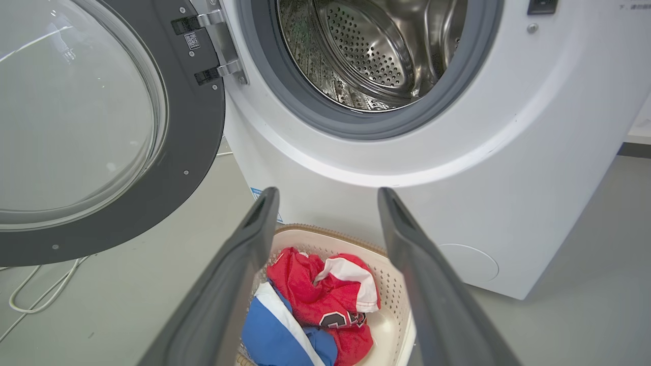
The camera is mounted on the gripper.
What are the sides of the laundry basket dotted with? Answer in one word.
Holes
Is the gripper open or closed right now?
The gripper is open, with a clear gap between its two fingers.
How far off is the white washing machine seen at 534,153 from whoever took this picture?
10.9 in or so.
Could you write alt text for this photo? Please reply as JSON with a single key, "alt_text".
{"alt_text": "A gripper's view of a white front-loading washing machine with its door open, above a laundry basket holding red, white and blue clothes."}
